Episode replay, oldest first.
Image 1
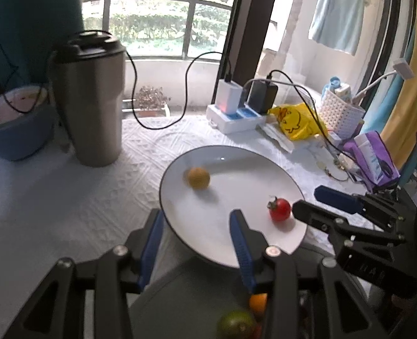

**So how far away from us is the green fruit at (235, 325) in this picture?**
11.3 cm

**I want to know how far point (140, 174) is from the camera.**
24.4 cm

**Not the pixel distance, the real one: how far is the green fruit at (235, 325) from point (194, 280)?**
6.2 cm

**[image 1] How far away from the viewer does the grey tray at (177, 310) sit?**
13.6 cm

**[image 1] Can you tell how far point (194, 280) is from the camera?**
16.1 cm

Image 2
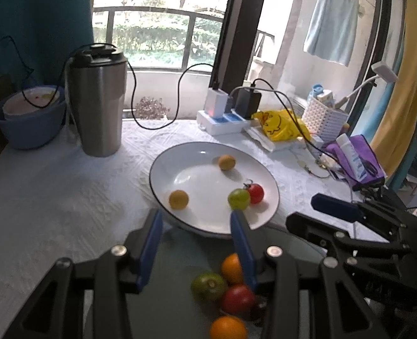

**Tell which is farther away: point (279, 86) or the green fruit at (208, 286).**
point (279, 86)

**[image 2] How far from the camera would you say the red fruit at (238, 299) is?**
14.1 cm

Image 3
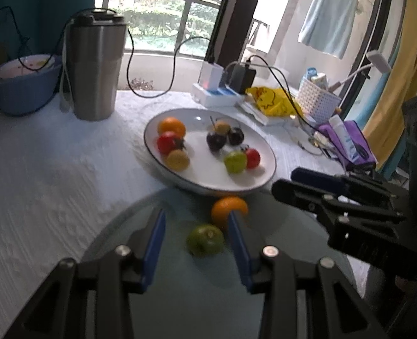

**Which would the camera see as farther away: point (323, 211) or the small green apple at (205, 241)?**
the small green apple at (205, 241)

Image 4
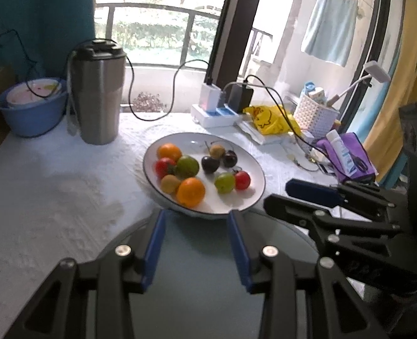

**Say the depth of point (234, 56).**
45.4 cm

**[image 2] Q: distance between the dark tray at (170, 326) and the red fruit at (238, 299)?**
6.6 cm

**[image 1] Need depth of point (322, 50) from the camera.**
131.5 cm

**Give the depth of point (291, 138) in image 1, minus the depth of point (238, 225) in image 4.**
24.4 cm

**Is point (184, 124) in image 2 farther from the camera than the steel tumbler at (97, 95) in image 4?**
yes

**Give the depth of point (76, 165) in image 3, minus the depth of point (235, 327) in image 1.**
7.6 cm

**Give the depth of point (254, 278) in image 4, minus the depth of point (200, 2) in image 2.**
-128.7 cm

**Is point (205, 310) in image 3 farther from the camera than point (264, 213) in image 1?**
no

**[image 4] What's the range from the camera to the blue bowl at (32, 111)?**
20.4 cm

